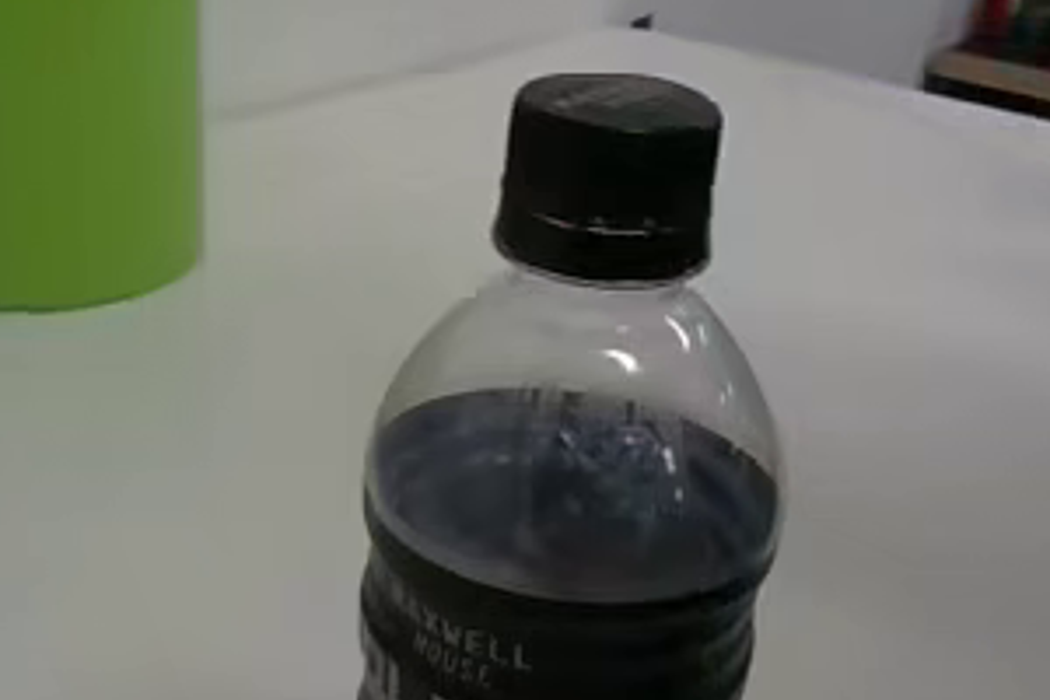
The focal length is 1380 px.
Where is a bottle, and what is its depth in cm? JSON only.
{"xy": [575, 516], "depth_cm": 20.1}
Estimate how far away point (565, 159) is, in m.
0.19
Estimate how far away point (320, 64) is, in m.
0.82
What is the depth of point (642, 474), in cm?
20.1
